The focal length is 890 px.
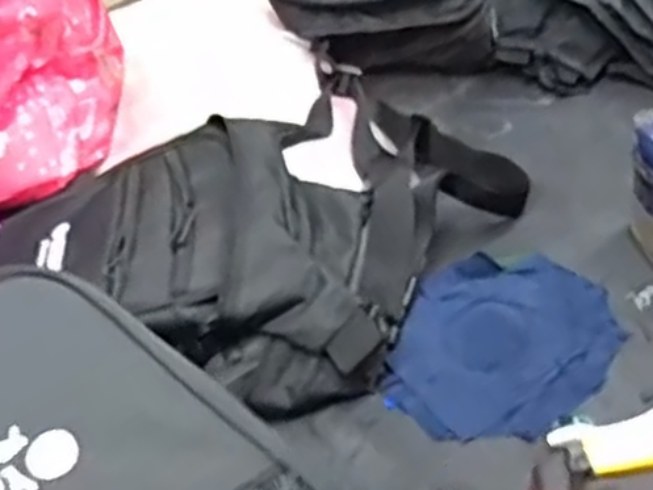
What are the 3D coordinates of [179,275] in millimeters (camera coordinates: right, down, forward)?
(-104, 20, 674)

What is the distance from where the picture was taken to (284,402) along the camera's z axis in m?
0.659

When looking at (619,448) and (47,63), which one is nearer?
(619,448)

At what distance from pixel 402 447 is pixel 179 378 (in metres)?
0.340

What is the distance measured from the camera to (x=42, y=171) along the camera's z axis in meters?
0.924

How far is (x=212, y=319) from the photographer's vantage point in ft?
2.136

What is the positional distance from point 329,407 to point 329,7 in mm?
457

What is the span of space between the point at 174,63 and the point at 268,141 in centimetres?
29.6

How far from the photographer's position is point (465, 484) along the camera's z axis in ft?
1.927

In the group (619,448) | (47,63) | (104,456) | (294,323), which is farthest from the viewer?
(47,63)

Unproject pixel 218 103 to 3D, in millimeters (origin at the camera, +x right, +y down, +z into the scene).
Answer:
(-113, -152, 956)

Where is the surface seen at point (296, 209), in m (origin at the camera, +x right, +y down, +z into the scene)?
(-0.023, -0.029, 0.716)

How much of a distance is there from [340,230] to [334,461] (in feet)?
0.617

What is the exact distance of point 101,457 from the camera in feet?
0.963

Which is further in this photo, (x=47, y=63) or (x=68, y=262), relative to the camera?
(x=47, y=63)

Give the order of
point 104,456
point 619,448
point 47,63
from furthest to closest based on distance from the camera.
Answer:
point 47,63
point 619,448
point 104,456

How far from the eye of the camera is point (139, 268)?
2.248ft

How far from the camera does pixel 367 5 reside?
0.931 m

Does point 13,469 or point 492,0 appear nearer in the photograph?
point 13,469

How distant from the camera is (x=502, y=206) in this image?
2.525 feet

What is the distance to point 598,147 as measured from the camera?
2.754 feet

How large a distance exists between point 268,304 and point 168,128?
1.199ft

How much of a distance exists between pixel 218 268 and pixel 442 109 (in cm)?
36.2
